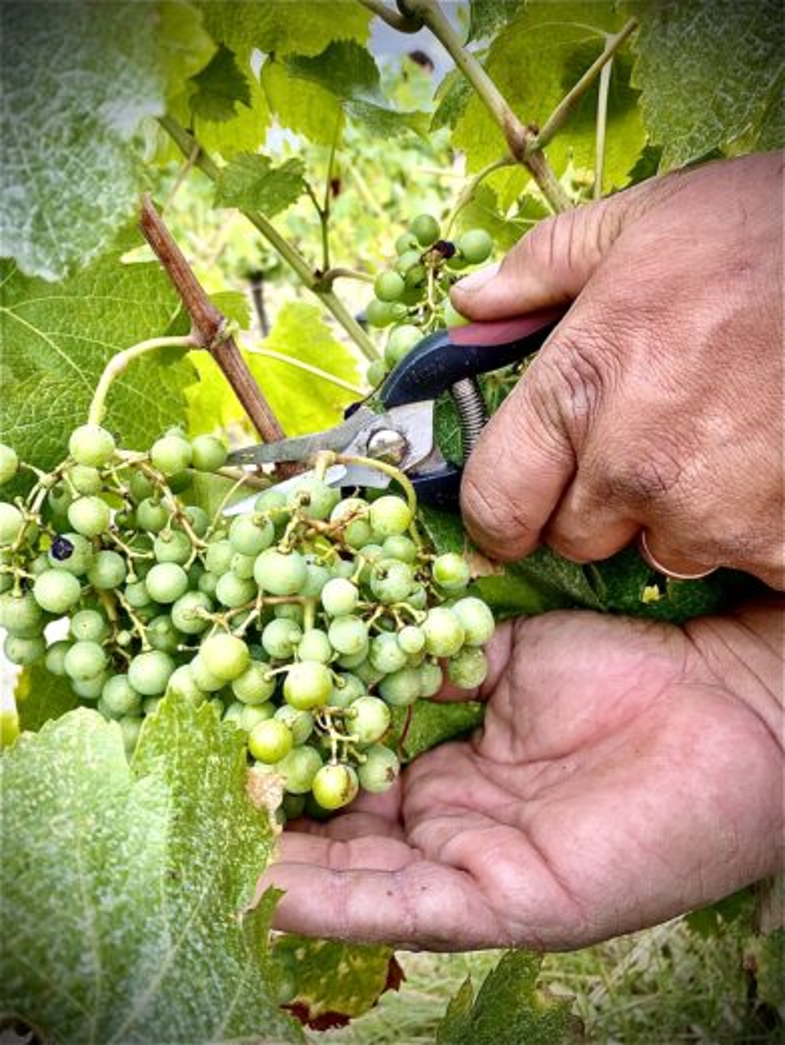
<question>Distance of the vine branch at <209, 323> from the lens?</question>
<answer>roughly 19 inches</answer>
